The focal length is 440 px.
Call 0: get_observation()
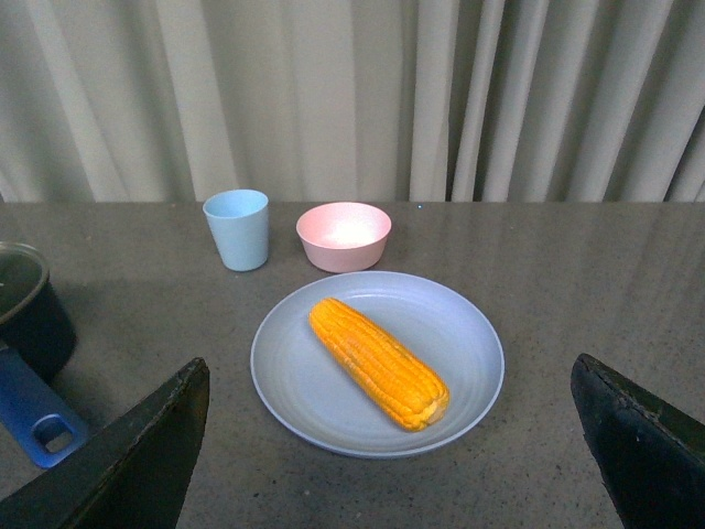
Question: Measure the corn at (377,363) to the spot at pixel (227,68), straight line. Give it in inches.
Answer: 18.5

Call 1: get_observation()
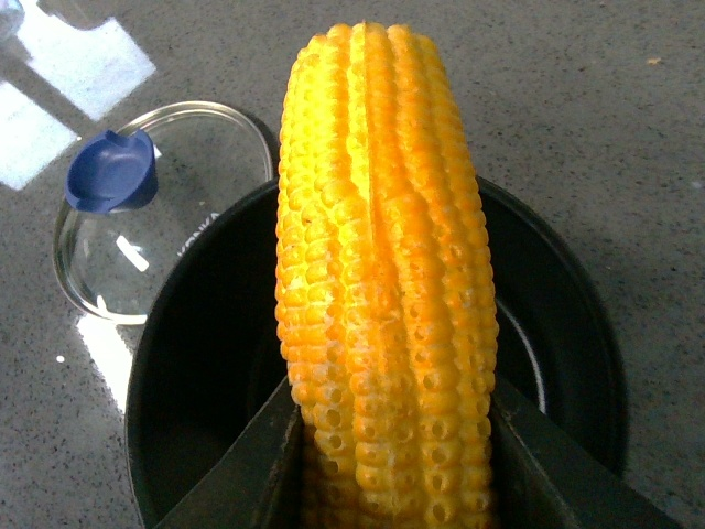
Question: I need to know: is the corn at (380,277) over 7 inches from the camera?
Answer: no

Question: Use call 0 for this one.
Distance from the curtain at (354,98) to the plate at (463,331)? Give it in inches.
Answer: 14.1

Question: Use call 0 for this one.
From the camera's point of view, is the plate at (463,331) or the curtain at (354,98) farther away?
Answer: curtain

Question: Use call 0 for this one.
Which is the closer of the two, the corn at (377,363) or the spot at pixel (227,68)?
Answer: corn at (377,363)

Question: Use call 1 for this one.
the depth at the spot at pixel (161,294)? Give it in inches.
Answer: 6.2

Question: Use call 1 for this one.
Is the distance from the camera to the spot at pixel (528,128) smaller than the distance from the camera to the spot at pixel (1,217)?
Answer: yes

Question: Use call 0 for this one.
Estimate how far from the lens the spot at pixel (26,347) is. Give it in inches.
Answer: 14.6

